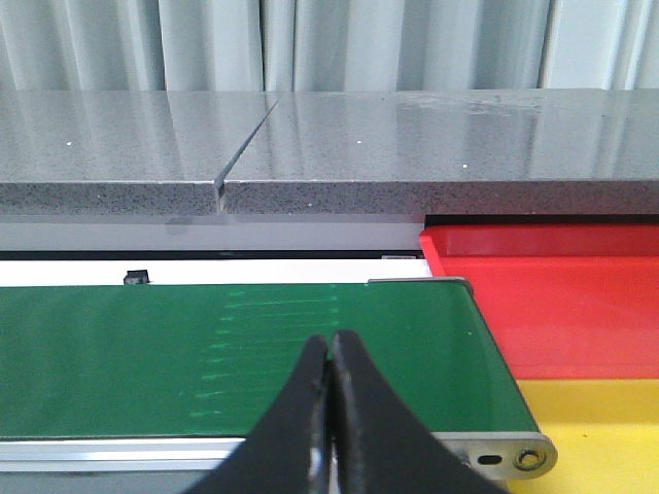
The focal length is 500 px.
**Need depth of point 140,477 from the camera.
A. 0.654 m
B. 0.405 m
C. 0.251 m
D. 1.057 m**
C.

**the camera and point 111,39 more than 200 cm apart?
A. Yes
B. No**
B.

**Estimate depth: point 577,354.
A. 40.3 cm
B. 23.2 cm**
A.

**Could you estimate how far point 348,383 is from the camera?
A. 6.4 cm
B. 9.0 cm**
B.

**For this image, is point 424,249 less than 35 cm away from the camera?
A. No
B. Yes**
A.

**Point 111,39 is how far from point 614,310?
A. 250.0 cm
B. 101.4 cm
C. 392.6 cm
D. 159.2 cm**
B.

